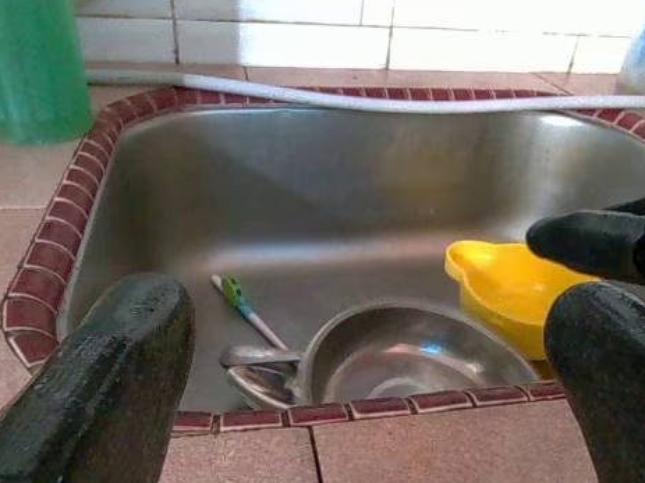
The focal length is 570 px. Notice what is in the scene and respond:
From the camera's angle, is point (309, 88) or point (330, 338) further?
point (309, 88)

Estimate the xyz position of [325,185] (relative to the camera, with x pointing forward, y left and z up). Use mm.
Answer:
(475, -2, 46)

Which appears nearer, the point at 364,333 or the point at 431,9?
the point at 364,333

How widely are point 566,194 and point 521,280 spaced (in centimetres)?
11.4

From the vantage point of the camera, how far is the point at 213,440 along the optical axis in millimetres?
154

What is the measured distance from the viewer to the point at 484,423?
0.165 meters

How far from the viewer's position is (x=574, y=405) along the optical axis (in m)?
0.090

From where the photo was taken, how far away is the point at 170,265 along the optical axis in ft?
1.436

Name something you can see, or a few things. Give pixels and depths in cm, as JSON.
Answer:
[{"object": "green-tipped utensil", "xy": [238, 306], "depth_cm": 44.5}]

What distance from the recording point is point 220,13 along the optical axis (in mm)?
478

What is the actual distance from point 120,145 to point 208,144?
0.268 ft

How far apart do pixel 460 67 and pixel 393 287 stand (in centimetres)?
22.3

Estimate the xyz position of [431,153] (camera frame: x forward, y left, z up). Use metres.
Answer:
(0.476, -0.092, 0.073)

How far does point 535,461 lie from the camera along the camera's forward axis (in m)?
0.153

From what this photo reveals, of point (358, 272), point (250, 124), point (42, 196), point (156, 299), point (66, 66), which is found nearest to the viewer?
point (156, 299)

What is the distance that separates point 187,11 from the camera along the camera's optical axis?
473 millimetres

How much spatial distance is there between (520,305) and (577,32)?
30.5 cm

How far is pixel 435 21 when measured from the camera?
1.685 ft
